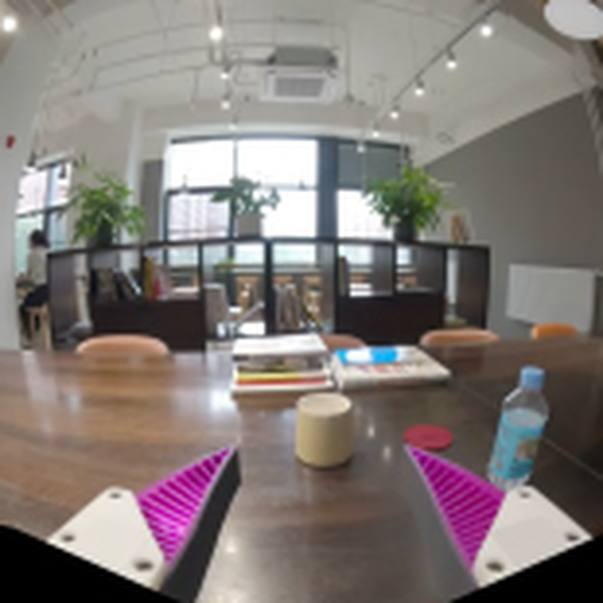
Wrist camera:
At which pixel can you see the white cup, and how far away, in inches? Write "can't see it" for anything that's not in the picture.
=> column 324, row 429, 18 inches
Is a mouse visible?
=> No
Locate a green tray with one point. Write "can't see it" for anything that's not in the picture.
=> can't see it
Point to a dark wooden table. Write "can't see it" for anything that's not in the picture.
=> column 75, row 410
